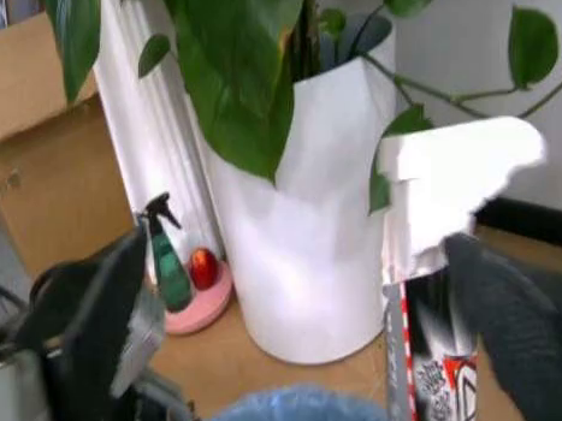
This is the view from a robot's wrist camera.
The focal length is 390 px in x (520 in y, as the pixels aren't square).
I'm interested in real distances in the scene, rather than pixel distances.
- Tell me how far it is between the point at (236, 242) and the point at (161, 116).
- My estimate is 0.335 m.
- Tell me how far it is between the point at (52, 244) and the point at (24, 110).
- My estimate is 0.268 m.
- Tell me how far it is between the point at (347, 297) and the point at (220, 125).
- My estimate is 0.342 m.
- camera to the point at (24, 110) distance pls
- 0.852 m from the camera.
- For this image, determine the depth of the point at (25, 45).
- It's roughly 0.844 m from the lens.
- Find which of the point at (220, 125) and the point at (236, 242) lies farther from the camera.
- The point at (236, 242) is deeper.
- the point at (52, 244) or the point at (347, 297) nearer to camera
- The point at (347, 297) is nearer the lens.
